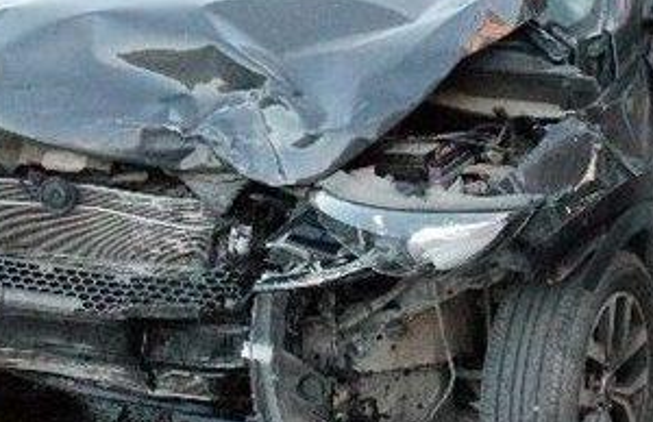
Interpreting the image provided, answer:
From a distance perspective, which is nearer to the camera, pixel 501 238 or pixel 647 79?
pixel 501 238

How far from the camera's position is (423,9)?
11.4ft

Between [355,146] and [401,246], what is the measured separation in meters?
0.31

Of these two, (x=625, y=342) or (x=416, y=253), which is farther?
(x=625, y=342)

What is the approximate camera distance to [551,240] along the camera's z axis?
119 inches

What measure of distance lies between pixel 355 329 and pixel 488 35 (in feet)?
2.80

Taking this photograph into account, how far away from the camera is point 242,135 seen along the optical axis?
3.01m

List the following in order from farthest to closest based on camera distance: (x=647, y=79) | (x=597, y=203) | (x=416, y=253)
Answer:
(x=647, y=79) > (x=597, y=203) > (x=416, y=253)

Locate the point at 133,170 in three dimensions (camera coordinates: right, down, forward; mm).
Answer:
(-474, -100, 3222)

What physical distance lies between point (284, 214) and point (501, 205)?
528 millimetres

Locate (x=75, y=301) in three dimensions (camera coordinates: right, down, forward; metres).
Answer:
(-0.58, 0.21, 3.02)

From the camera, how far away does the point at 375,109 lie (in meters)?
3.05

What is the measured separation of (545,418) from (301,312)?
658 millimetres

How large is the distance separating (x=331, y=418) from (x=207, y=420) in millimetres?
305

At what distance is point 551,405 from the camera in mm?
3102

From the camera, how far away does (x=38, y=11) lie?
3.47 meters

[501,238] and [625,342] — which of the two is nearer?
[501,238]

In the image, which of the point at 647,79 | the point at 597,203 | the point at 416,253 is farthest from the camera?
the point at 647,79

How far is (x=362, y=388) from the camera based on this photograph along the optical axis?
3058mm

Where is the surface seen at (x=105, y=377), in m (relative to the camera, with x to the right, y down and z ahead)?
(-0.53, 0.40, 3.18)

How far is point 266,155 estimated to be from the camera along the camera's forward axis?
9.72 feet

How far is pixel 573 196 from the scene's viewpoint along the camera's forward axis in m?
3.10

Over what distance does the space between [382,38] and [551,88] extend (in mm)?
453
